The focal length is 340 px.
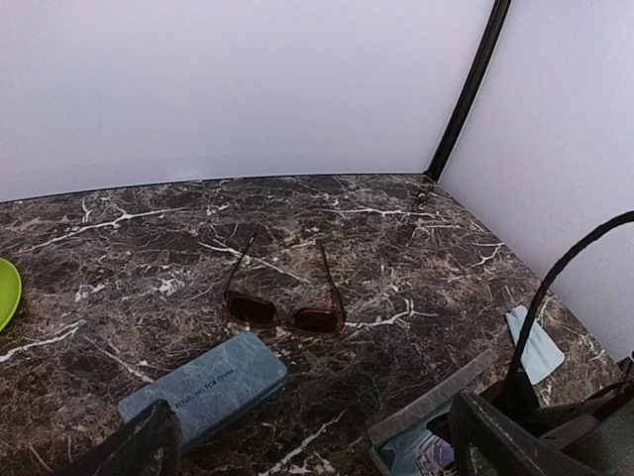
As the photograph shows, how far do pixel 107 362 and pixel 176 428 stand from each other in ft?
0.90

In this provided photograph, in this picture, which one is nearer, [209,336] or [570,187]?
[209,336]

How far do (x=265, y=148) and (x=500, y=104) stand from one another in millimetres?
605

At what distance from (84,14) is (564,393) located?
926mm

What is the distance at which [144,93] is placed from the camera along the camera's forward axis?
47.5 centimetres

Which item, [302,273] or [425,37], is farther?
[425,37]

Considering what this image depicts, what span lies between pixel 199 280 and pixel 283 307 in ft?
0.38

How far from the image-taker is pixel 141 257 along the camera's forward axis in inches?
16.70

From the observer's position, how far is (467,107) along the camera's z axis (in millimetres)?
810

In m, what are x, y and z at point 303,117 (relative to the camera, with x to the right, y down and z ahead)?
(-0.010, -0.243, 0.651)

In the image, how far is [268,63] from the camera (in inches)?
21.41

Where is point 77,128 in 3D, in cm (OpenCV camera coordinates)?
(-38.0, -18.2, 45.0)

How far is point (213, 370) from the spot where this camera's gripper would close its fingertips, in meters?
0.23

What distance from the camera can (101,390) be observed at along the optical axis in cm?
27.3

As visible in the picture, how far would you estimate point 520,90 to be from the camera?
672 millimetres

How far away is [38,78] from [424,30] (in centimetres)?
75.0

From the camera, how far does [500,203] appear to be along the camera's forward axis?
0.78 metres

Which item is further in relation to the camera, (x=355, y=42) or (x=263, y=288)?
(x=355, y=42)

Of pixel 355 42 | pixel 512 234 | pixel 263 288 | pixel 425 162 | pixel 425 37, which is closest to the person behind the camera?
pixel 263 288

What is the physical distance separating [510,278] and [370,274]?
1.064ft

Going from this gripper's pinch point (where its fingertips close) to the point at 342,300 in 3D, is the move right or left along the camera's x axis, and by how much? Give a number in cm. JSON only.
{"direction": "right", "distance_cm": 4.3}

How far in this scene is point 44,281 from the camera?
0.34m

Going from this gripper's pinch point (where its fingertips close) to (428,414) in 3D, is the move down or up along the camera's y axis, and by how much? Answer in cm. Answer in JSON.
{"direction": "down", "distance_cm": 9.8}

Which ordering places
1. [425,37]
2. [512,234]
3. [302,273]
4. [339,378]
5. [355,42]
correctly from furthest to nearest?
[512,234] > [425,37] > [355,42] > [302,273] > [339,378]

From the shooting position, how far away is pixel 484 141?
79.6 centimetres

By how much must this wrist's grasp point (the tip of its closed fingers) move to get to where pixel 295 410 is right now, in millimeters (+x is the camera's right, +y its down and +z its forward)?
(-16, 120, 225)

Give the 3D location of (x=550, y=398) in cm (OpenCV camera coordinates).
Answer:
(36.0, 23.6, 37.9)
